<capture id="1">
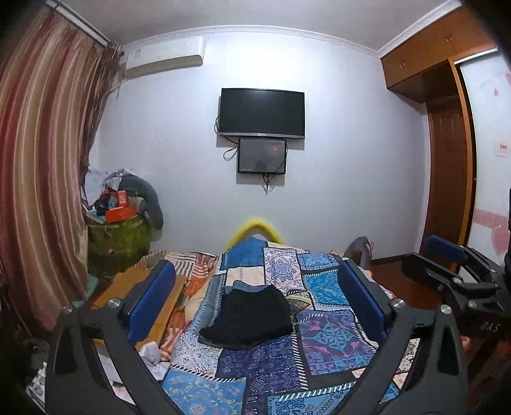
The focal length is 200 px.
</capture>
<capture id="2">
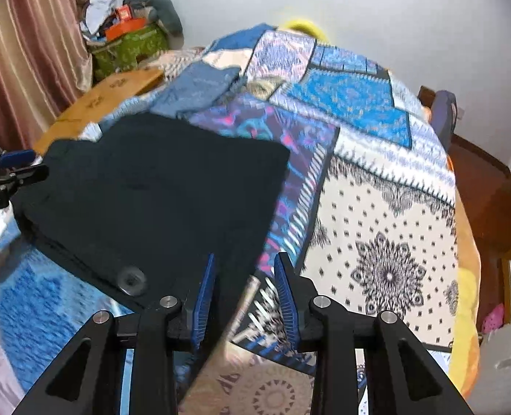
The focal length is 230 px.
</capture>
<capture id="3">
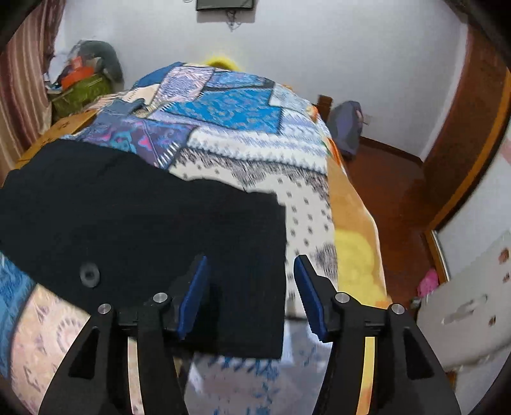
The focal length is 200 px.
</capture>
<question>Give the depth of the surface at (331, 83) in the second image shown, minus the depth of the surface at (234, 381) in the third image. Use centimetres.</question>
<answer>34 cm</answer>
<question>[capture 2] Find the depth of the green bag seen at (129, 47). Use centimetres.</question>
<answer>103 cm</answer>
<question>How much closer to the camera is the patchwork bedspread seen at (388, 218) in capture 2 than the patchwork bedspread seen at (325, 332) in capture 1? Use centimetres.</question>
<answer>17 cm</answer>
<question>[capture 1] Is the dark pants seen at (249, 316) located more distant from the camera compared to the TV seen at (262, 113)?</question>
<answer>no</answer>
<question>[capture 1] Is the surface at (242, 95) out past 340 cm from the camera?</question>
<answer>no</answer>
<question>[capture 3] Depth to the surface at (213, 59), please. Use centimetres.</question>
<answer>113 cm</answer>
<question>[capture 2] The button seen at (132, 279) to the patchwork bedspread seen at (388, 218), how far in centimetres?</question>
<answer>28 cm</answer>
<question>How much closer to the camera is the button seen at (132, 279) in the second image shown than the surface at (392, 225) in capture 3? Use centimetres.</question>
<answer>85 cm</answer>
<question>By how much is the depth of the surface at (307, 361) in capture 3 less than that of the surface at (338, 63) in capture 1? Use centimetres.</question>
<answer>138 cm</answer>
